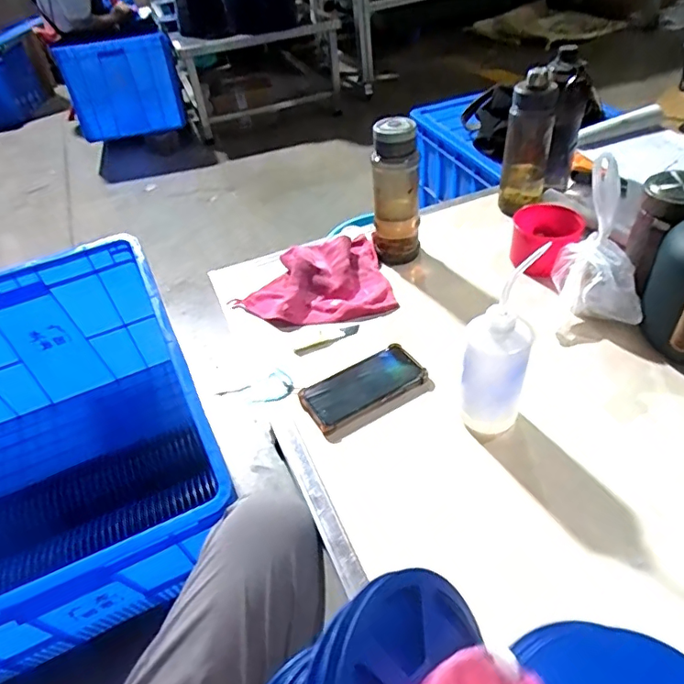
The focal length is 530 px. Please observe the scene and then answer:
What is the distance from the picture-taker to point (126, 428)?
4.112 feet

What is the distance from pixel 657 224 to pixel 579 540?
0.429m

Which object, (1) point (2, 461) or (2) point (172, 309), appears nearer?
(1) point (2, 461)

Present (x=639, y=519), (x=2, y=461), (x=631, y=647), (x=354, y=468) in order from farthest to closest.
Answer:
(x=2, y=461)
(x=354, y=468)
(x=639, y=519)
(x=631, y=647)

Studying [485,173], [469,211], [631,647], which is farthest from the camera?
[485,173]

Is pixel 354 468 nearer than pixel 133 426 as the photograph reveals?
Yes

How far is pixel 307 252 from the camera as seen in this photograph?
86.9cm

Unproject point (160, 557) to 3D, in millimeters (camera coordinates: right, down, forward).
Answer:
(-249, 295, 722)

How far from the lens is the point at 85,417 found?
4.052ft

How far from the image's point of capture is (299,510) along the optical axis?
549mm

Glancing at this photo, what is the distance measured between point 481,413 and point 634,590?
0.715 ft

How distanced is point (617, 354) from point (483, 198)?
450mm

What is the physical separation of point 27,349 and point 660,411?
3.755 ft

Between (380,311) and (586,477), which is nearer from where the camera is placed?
(586,477)

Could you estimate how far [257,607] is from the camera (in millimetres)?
495

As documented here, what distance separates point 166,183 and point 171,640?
2111 mm

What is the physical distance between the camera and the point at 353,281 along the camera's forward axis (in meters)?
0.853

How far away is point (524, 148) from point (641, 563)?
679 millimetres

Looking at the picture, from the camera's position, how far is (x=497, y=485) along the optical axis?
591 mm

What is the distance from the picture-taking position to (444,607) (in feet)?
1.158

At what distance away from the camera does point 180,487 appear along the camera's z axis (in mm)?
941

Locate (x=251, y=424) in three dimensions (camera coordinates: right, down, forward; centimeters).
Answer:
(-21.8, 20.1, 127.0)

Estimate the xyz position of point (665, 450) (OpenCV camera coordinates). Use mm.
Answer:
(355, 119, 577)
